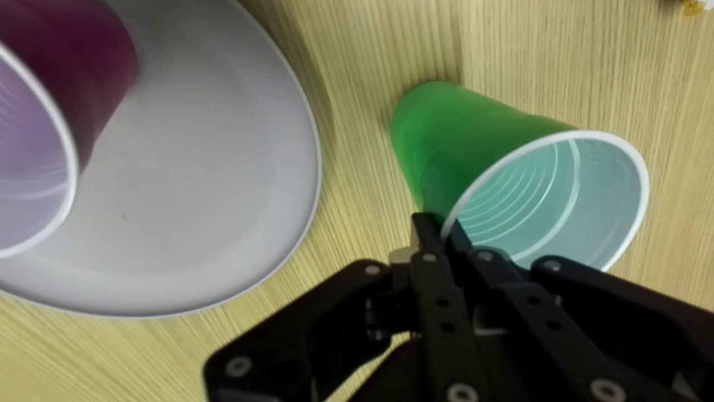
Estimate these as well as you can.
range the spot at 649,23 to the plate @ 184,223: 334 mm
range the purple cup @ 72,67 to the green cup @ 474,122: 153 mm
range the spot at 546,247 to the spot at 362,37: 154 mm
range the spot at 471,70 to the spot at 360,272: 186 mm
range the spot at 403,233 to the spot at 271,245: 104 mm
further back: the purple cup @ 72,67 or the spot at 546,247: the spot at 546,247
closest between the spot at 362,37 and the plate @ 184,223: the spot at 362,37
